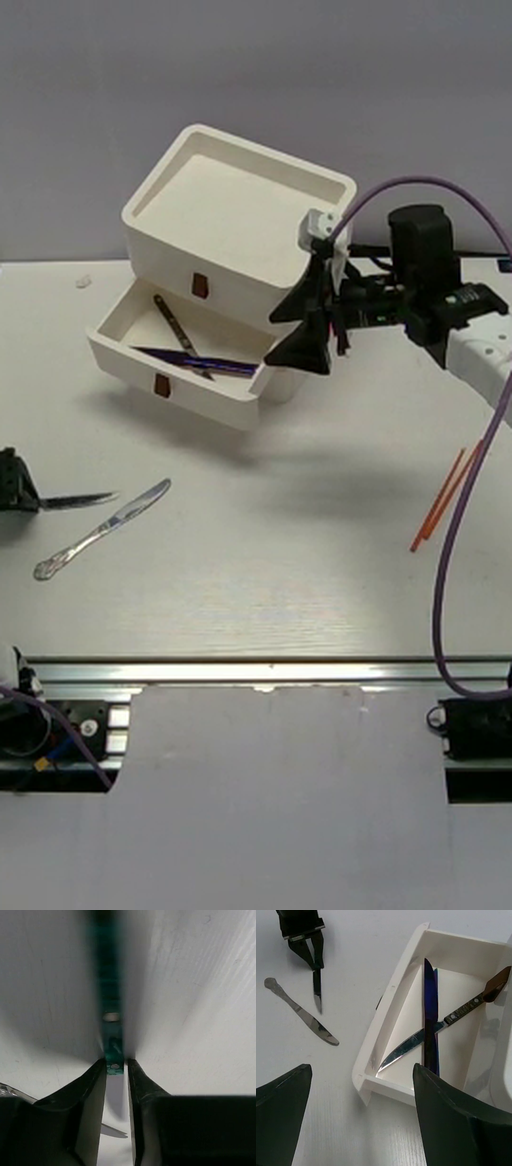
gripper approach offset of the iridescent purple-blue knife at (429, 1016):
0.163 metres
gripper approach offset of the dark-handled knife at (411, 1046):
0.121 metres
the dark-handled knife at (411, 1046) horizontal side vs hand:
right
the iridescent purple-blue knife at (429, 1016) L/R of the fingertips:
right
